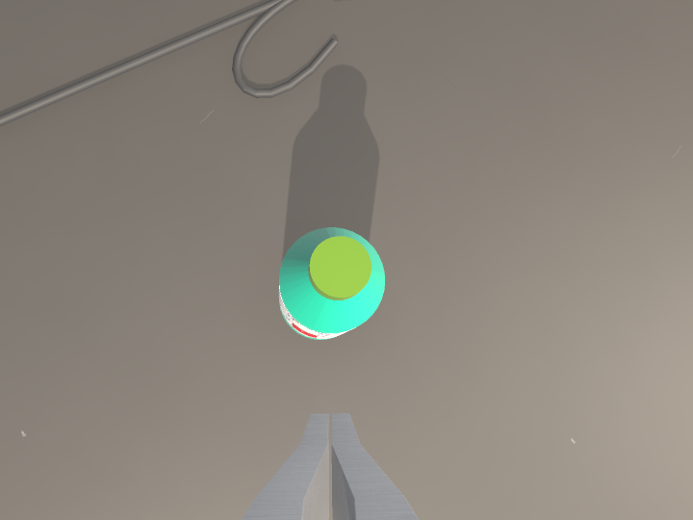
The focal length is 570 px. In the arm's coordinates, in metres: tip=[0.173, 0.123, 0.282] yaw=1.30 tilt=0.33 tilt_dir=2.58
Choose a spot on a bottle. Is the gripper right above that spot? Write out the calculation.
Bottle: at (329, 283)
Spot straight below the gripper: (298, 396)
Offset right in the image ≈ 0.010 m
Offset up in the image ≈ 0.060 m
Image right, in the arm's axes = (cos(yaw), sin(yaw)) = (cos(1.30), sin(1.30)) = (0.267, 0.964)
Image up, in the arm's axes = (-sin(yaw), cos(yaw)) = (-0.964, 0.267)
Move = offset right × image right + offset up × image up = 0.010 × (0.267, 0.964) + 0.060 × (-0.964, 0.267) = (-0.055, 0.026) m
Target = tip + move = (0.173, 0.123) + (-0.055, 0.026) = (0.118, 0.149) m
Distance to move = √((-0.055)² + 0.026²) = 0.061 m
Lined up (within 0.02 m)? 0.061 ≥ 0.02, so no
